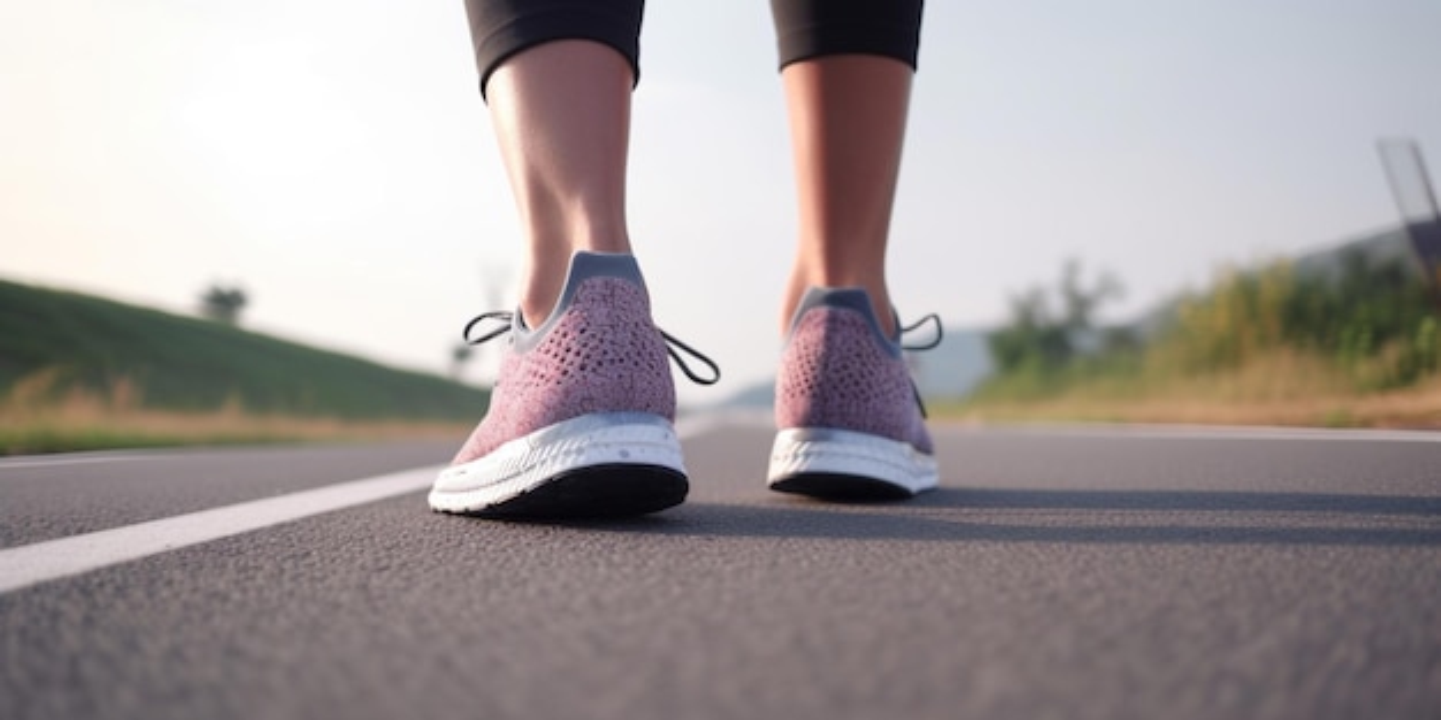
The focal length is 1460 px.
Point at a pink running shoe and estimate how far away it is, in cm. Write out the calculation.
Position in the image: (576, 408)
Edges: (516, 516), (643, 281)
Size in pixels = sqrt((643 - 516)^2 + (516 - 281)^2) = 267 px
Real size ≈ 12.0 cm
Distance = focal length * real size / size in pixels = 1460 * 12.0 / 267 = 65.6 cm
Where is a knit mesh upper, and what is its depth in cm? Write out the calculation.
Position in the image: (845, 380)
Edges: (790, 339), (931, 442)
Size in pixels = sqrt((931 - 790)^2 + (442 - 339)^2) = 175 px
Real size ≈ 9.4 cm
Distance = focal length * real size / size in pixels = 1460 * 9.4 / 175 = 78.4 cm
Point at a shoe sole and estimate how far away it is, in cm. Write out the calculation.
Position in the image: (572, 472)
Edges: (431, 493), (680, 456)
Size in pixels = sqrt((680 - 431)^2 + (493 - 456)^2) = 252 px
Real size ≈ 11.1 cm
Distance = focal length * real size / size in pixels = 1460 * 11.1 / 252 = 64.3 cm
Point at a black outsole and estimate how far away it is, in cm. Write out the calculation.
Position in the image: (597, 495)
Edges: (463, 514), (689, 484)
Size in pixels = sqrt((689 - 463)^2 + (514 - 484)^2) = 228 px
Real size ≈ 10.0 cm
Distance = focal length * real size / size in pixels = 1460 * 10.0 / 228 = 64.0 cm
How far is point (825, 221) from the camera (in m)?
0.824
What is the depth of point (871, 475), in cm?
76.2
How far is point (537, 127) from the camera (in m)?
0.691
